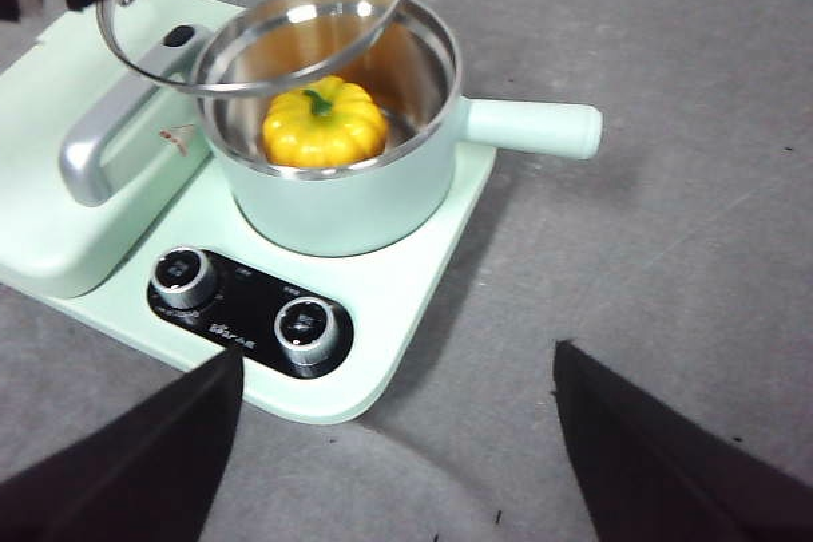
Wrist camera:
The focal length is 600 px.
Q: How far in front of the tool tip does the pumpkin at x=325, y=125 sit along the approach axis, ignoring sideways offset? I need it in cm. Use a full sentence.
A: Only counting the approach direction, the pumpkin at x=325, y=125 is forward of the fingertip plane by 26.5 centimeters.
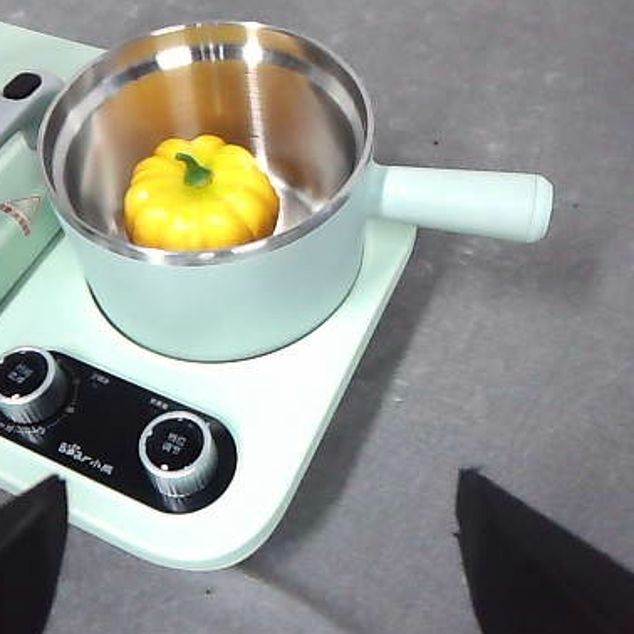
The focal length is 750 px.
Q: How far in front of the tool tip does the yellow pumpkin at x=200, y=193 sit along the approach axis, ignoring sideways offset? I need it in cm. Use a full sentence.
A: Only counting the approach direction, the yellow pumpkin at x=200, y=193 is forward of the fingertip plane by 26.8 centimeters.
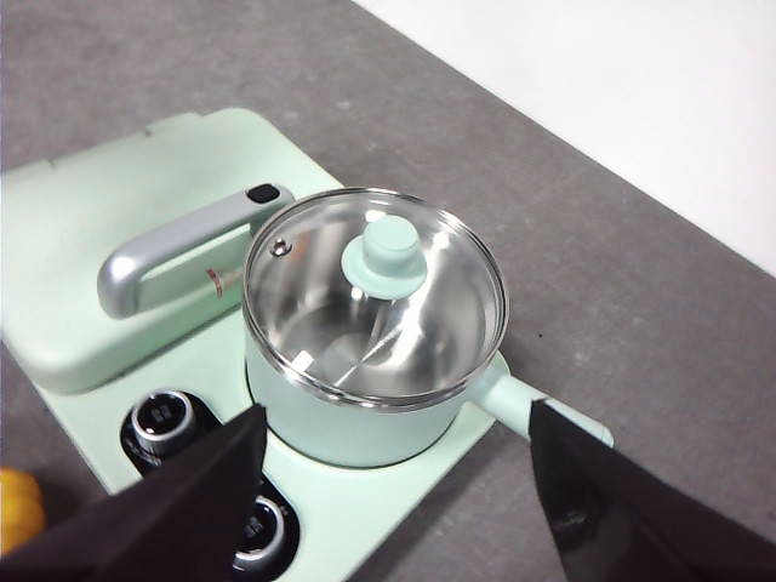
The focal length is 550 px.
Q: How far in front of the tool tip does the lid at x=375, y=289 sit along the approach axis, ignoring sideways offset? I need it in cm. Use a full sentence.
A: Only counting the approach direction, the lid at x=375, y=289 is forward of the fingertip plane by 17.1 centimeters.
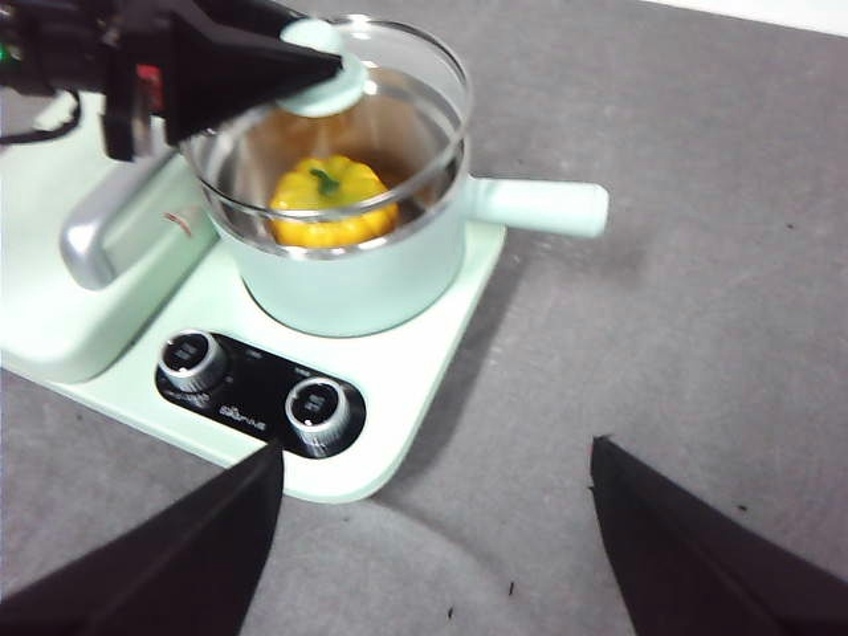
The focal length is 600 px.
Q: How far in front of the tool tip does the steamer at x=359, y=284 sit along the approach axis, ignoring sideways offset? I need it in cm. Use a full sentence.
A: Only counting the approach direction, the steamer at x=359, y=284 is forward of the fingertip plane by 21.0 centimeters.
